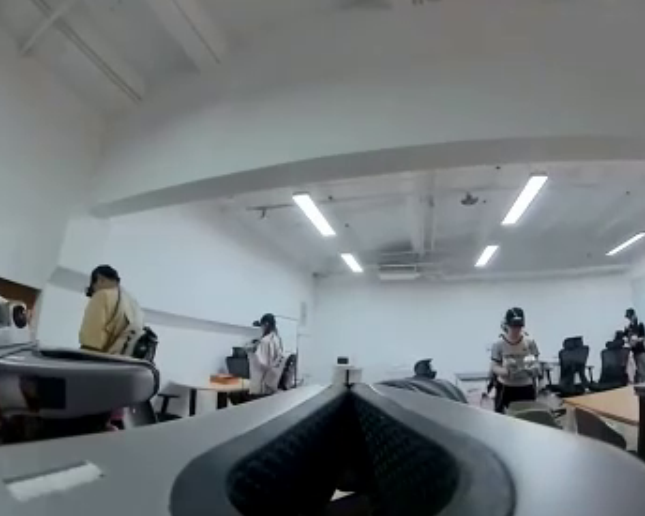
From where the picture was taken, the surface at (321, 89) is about 1.55 metres away.
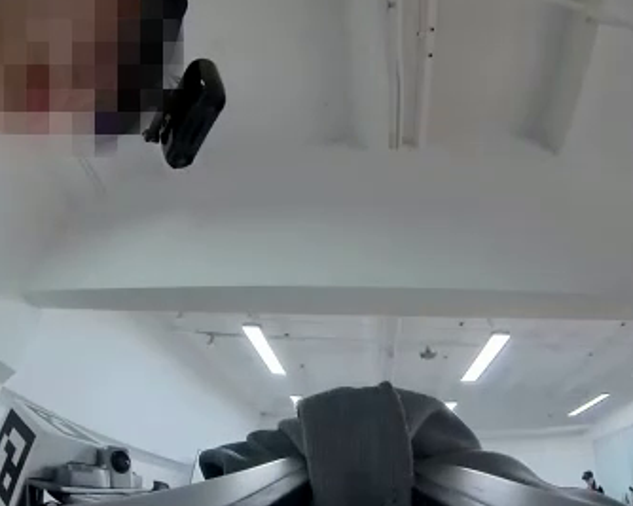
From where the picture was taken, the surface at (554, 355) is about 3.65 metres away.
